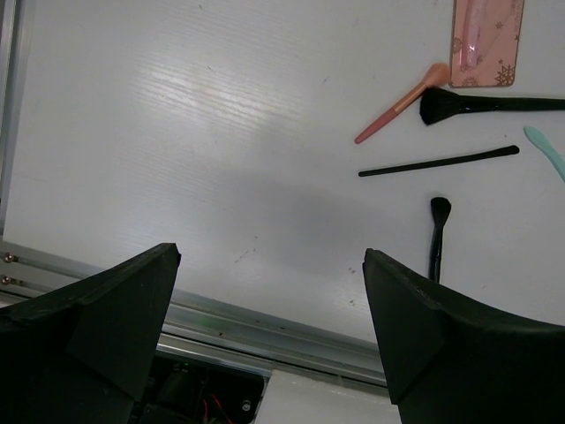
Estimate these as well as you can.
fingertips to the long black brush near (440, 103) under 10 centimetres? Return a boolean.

false

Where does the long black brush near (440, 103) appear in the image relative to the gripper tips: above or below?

above

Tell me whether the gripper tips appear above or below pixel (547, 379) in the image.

above

